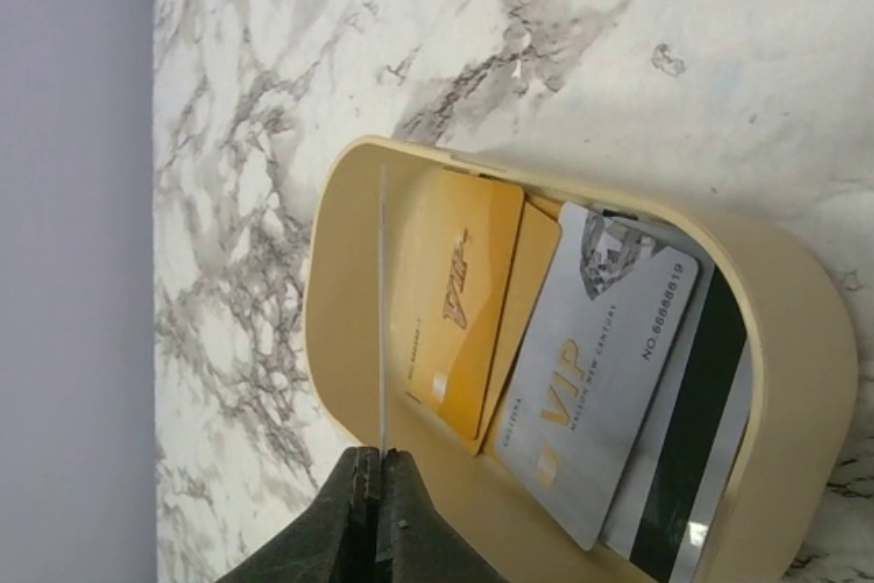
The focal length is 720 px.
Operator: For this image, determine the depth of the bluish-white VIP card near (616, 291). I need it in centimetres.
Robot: about 18.7 centimeters
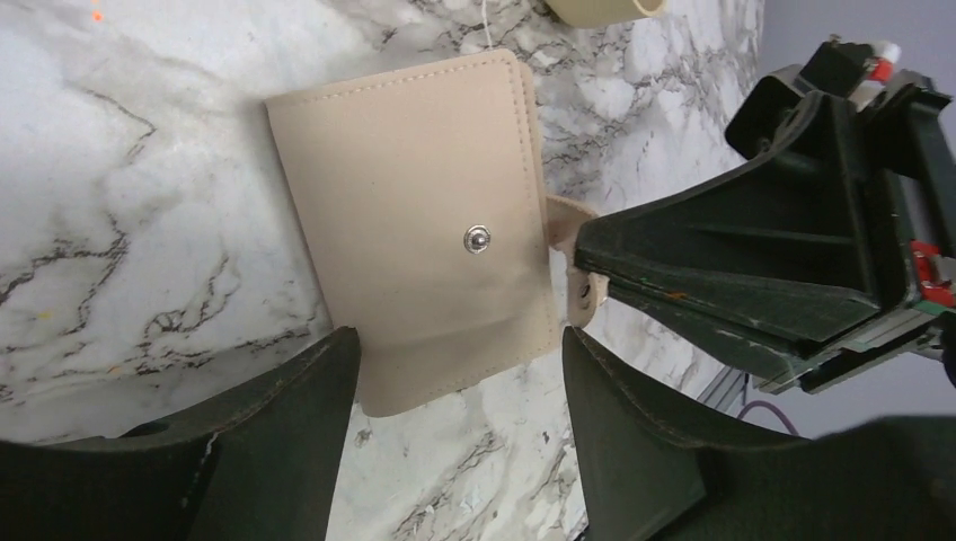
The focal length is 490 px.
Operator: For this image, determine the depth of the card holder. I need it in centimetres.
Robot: about 15.1 centimeters
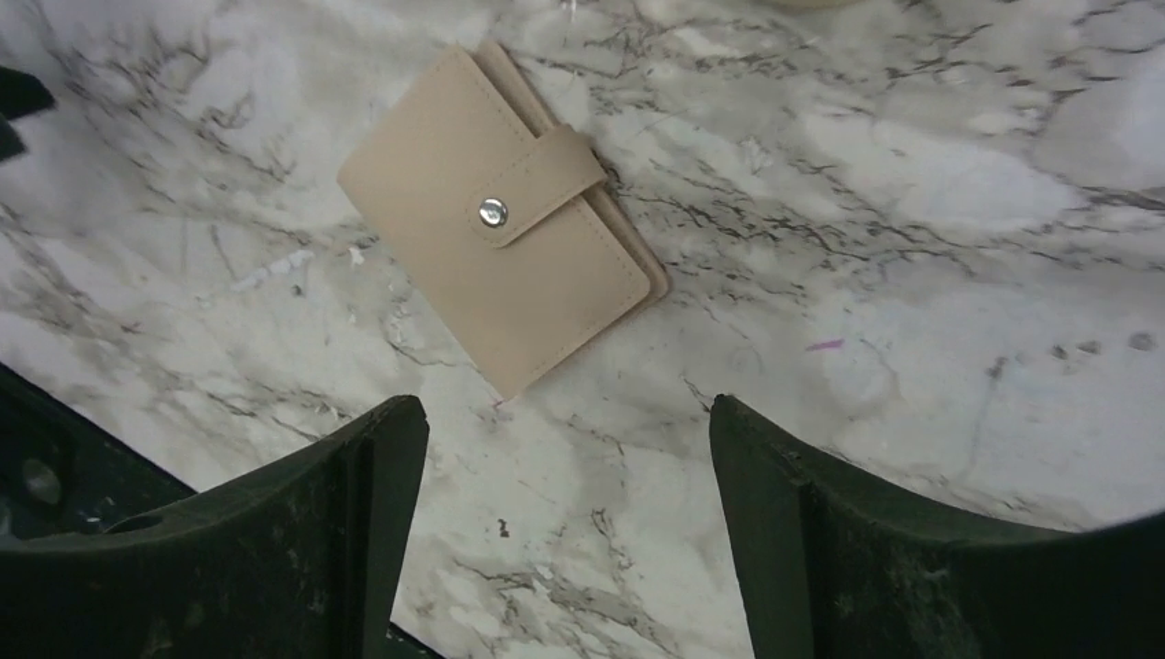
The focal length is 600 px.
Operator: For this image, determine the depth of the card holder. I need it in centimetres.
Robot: about 20.1 centimeters
